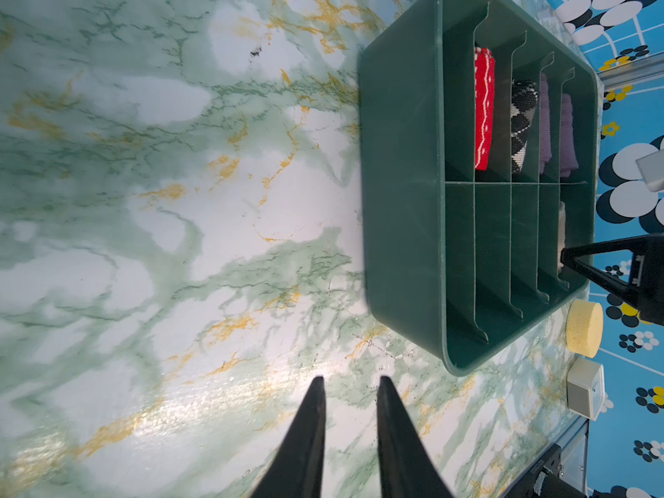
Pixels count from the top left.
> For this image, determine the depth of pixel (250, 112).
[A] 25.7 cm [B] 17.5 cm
[B] 17.5 cm
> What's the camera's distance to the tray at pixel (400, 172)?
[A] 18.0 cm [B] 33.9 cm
[A] 18.0 cm
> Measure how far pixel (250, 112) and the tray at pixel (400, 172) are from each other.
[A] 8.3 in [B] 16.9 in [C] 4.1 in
[C] 4.1 in
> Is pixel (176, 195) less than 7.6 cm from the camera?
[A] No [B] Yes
[A] No
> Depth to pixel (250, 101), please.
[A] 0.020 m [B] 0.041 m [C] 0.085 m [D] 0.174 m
[D] 0.174 m
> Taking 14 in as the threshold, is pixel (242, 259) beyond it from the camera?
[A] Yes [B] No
[B] No
